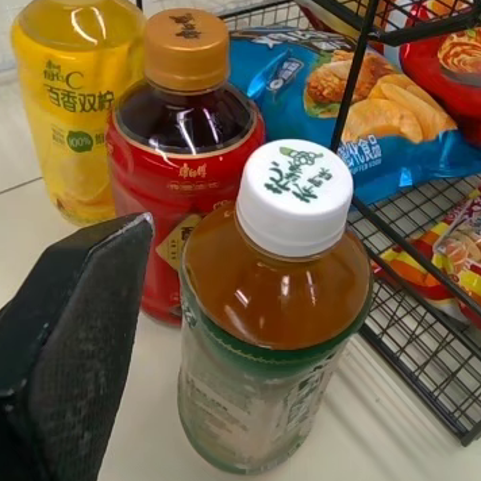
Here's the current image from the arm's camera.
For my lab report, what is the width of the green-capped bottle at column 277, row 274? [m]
0.057m
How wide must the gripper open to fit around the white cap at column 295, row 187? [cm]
2.9cm
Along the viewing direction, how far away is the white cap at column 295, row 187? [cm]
14.0cm
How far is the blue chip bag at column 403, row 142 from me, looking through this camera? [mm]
283mm
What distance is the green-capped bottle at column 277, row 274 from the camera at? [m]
0.149m
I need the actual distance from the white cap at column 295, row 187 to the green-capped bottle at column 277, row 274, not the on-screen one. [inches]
1.1in
